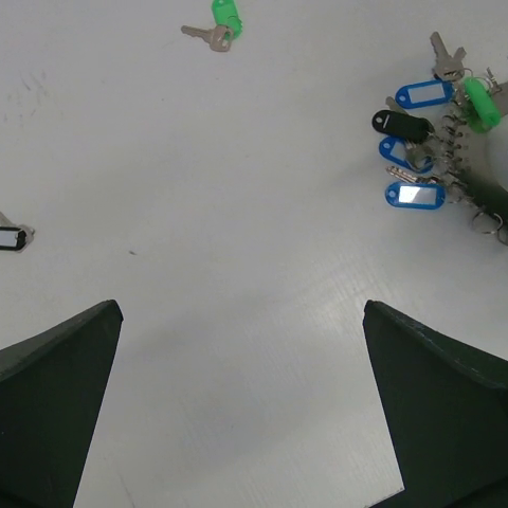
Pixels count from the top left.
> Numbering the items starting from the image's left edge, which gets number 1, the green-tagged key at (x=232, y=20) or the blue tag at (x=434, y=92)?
The green-tagged key
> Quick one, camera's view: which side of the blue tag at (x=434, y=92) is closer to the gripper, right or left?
Left
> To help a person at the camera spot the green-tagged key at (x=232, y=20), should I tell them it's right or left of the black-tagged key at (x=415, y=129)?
Left
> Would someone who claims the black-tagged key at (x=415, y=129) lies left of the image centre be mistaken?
Yes
